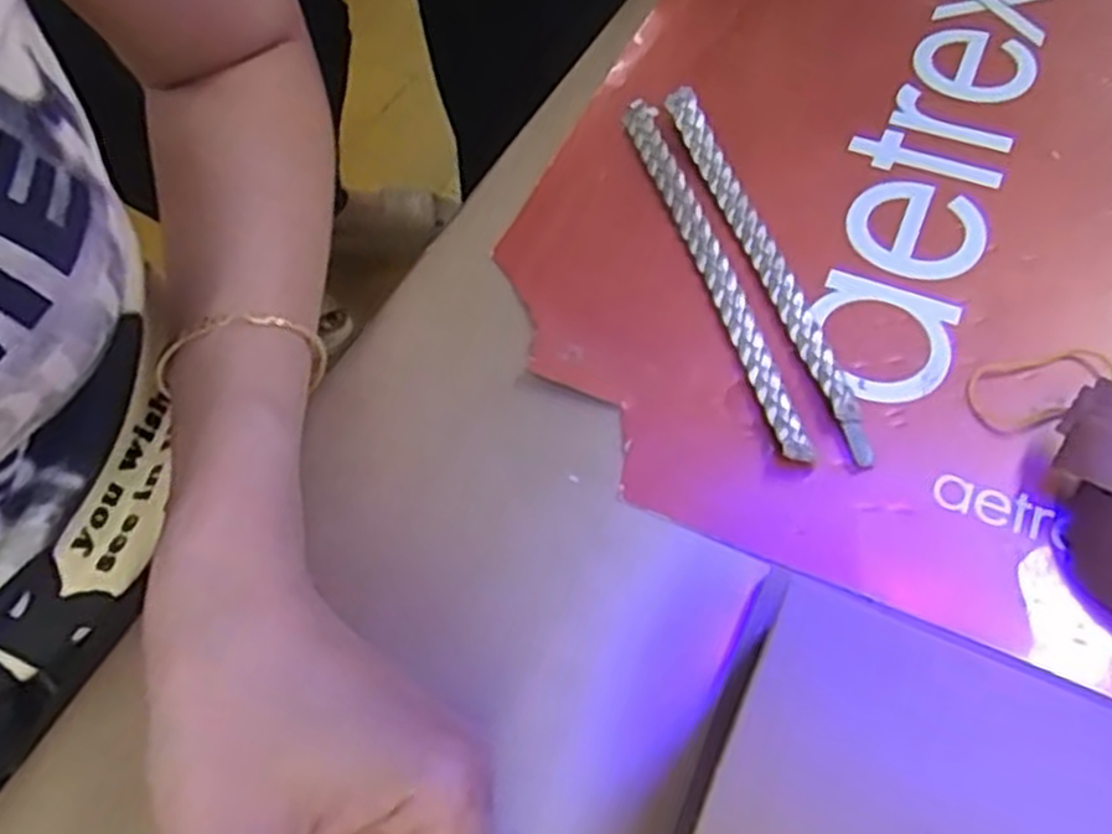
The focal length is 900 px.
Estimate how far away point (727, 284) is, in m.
0.361
